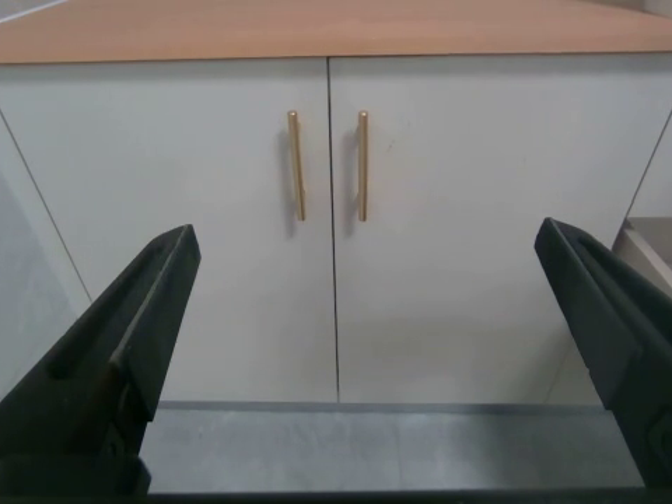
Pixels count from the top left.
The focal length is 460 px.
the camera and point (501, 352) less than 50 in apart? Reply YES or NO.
YES.
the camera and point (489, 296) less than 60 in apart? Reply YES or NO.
YES.
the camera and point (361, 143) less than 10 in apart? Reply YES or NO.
NO.
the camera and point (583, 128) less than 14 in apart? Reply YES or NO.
NO.
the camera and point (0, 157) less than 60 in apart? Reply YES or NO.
YES.
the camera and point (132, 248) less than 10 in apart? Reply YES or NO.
NO.
